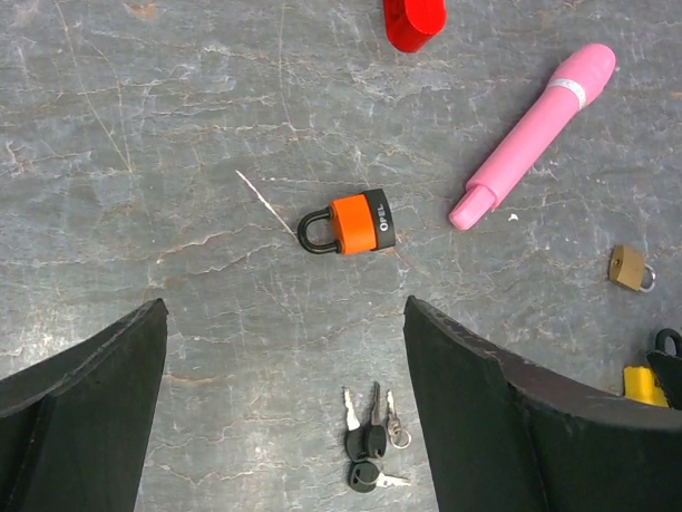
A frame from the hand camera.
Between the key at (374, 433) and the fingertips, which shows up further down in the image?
The key at (374, 433).
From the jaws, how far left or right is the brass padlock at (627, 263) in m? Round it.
0.32 m right.
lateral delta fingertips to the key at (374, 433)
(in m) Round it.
0.06 m right.
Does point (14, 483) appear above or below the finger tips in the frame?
Below.
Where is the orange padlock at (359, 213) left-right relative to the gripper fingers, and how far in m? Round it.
0.05 m right.
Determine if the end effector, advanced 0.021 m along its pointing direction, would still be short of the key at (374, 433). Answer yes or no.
Yes.
